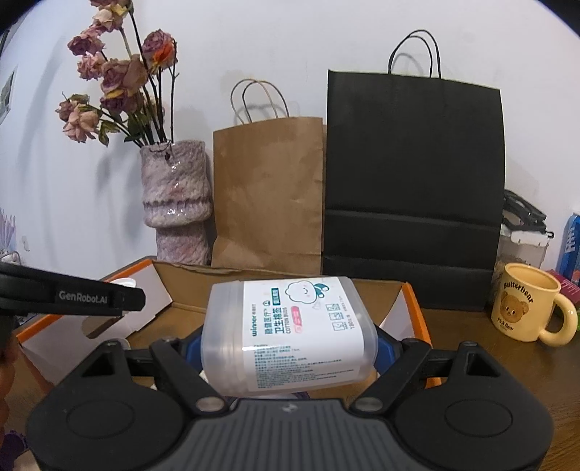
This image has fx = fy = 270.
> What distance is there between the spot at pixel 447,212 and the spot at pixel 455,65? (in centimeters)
About 29.0 cm
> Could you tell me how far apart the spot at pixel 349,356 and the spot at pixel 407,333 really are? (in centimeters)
About 12.1 cm
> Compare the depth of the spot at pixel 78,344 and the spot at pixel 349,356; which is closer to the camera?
The spot at pixel 349,356
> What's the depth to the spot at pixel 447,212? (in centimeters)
About 30.6 cm
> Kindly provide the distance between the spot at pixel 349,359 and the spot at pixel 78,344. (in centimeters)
About 26.7 cm
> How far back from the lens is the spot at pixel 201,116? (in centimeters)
About 46.9 cm
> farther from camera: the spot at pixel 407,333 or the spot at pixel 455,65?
The spot at pixel 455,65
